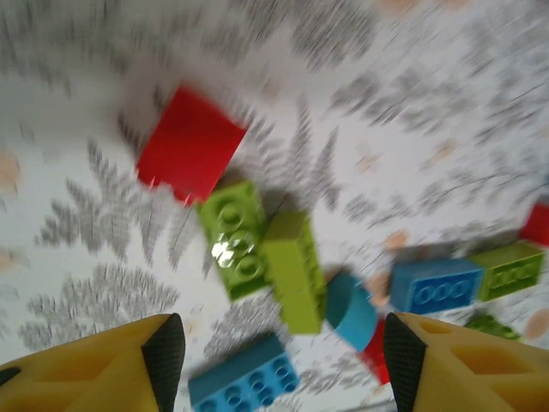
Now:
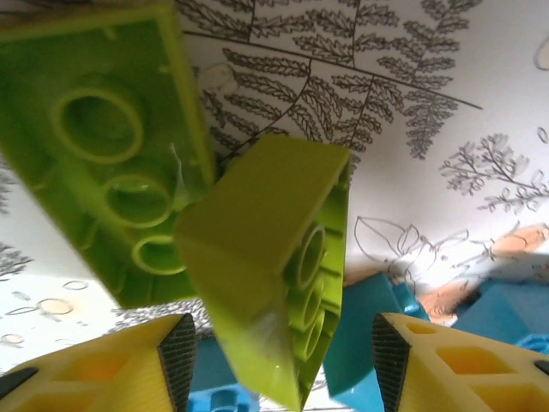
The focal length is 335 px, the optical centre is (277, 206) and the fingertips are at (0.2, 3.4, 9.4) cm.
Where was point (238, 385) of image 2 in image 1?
[284, 353]
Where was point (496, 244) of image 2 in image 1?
[386, 244]
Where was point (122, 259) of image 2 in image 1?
[230, 276]
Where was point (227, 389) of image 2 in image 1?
[279, 357]
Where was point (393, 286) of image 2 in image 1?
[348, 277]
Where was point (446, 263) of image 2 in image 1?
[368, 260]
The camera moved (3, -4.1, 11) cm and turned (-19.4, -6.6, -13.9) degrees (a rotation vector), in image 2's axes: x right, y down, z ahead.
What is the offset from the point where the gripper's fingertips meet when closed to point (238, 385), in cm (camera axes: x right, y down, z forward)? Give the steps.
In image 1: (284, 353)
Lens distortion: small
With the camera's turn undone = (284, 353) rotated by (19.4, 6.6, 13.9) degrees = (301, 234)
Disparity in y = 234 - 385 = -151 px
Pixels from centre = 234 - 206 = 28 px
Depth = (focal length * move down - pixels from centre * move ahead) / disparity = (335 * (-4.1) - 28 * 11) / (-151) = (-1373.5 - 308) / (-151) = -1681.5 / (-151) = 11.1 cm
Right of the camera = (x - centre x) * depth / focal length = (238 - 277) * 11.1 / 335 = -1.3 cm
Down from the camera = (y - centre y) * depth / focal length = (385 - 206) * 11.1 / 335 = 5.9 cm
Offset = (right, down, depth) - fingertips = (-1.3, 5.9, 11.1) - (0.2, 3.4, 9.4) = (-1.5, 2.5, 1.7) cm
Between the fingers? no
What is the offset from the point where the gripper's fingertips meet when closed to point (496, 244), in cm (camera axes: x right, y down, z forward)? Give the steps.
In image 1: (386, 244)
Lens distortion: small
With the camera's turn undone = (386, 244) rotated by (19.4, 6.6, 13.9) degrees = (432, 161)
Disparity in y = 161 - 244 = -83 px
Pixels from centre = 161 - 206 = -45 px
Depth = (focal length * move down - pixels from centre * move ahead) / disparity = (335 * (-4.1) - (-45) * 11) / (-83) = (-1373.5 - (-495)) / (-83) = -878.5 / (-83) = 10.6 cm
Right of the camera = (x - centre x) * depth / focal length = (496 - 277) * 10.6 / 335 = 6.9 cm
Down from the camera = (y - centre y) * depth / focal length = (244 - 206) * 10.6 / 335 = 1.2 cm
Offset = (right, down, depth) - fingertips = (6.9, 1.2, 10.6) - (0.2, 3.4, 9.4) = (6.7, -2.2, 1.2) cm
Between the fingers? no
